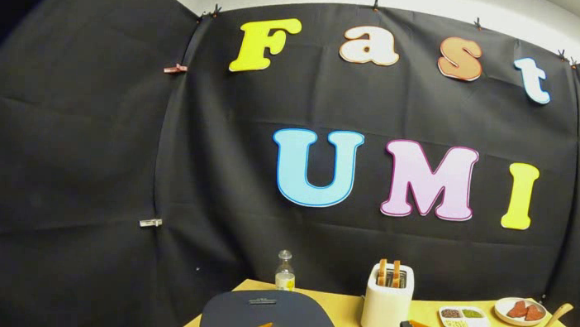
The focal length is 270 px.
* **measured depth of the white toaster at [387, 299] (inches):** 20.3
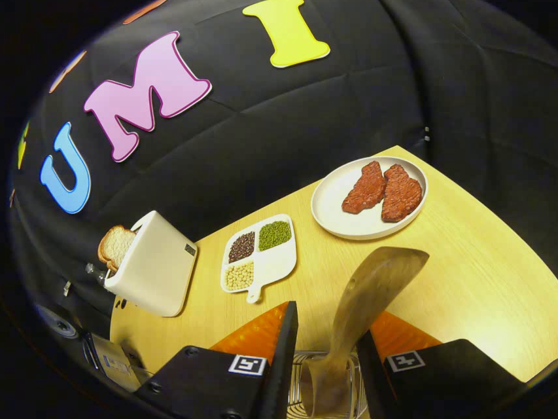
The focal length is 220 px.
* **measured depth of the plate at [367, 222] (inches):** 11.4
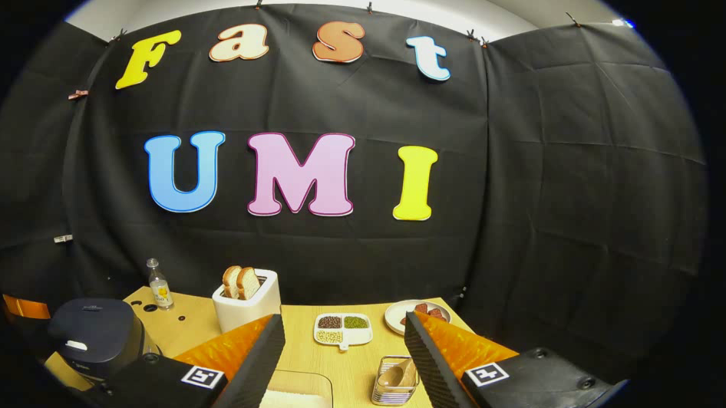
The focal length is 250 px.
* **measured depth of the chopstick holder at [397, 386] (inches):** 12.4
